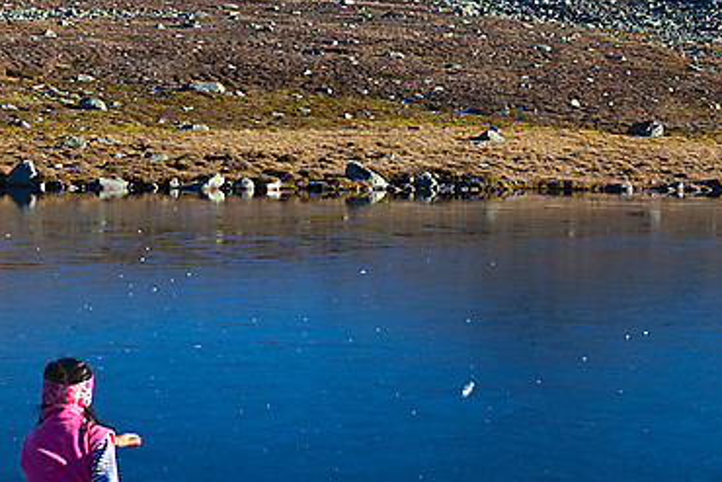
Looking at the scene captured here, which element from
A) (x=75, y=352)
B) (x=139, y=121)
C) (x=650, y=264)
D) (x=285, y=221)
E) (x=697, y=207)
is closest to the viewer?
(x=75, y=352)

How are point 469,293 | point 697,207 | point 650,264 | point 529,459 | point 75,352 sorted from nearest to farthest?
point 529,459 < point 75,352 < point 469,293 < point 650,264 < point 697,207

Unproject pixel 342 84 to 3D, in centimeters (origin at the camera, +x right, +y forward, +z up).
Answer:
(-109, 7962, 895)

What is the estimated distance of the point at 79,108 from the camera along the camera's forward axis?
2718 inches

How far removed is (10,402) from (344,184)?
38648mm

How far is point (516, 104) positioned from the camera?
77.1 metres

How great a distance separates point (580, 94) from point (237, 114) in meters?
21.3

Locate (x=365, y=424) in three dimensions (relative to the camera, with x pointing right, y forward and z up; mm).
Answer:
(49, 14533, -1938)

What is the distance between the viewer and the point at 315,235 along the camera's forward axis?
35413 mm

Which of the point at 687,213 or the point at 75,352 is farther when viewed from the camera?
the point at 687,213

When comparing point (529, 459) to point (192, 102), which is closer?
point (529, 459)

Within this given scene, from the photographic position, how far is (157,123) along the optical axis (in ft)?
219

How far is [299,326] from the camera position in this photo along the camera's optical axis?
20.8 metres

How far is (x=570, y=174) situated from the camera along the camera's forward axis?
58.2 m

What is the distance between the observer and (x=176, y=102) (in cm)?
7240

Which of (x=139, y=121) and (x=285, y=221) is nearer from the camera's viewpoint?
(x=285, y=221)

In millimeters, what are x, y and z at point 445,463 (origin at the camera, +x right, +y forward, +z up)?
(796, 12982, -2095)

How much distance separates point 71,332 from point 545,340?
688 cm

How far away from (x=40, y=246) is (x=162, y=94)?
4307 cm

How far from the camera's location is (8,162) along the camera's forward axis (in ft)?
178

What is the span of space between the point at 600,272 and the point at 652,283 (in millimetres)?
1827

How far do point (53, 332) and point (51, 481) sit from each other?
13.1m

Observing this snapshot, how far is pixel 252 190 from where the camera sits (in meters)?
51.5
